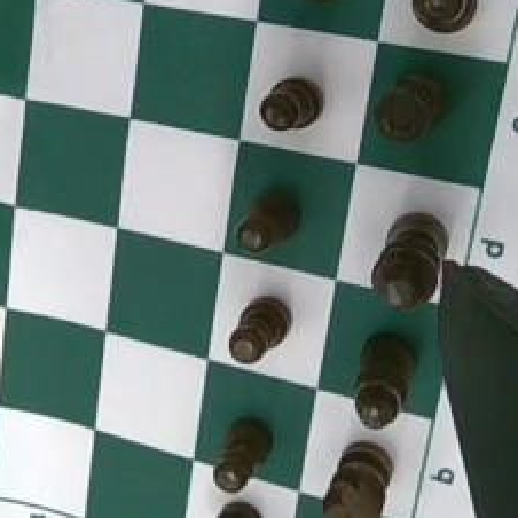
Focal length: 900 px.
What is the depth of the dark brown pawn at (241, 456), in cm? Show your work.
Physical size ~ 2.4 cm
Edges: (224, 491), (258, 423)
Size in the image = sqrt((258 - 224)**2 + (491 - 423)**2) = 76 px
Depth = focal length * physical size / size in the image = 900 * 2.4 / 76 = 28.4 cm
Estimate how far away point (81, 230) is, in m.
0.301
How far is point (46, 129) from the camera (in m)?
0.298
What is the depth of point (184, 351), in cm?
29.8
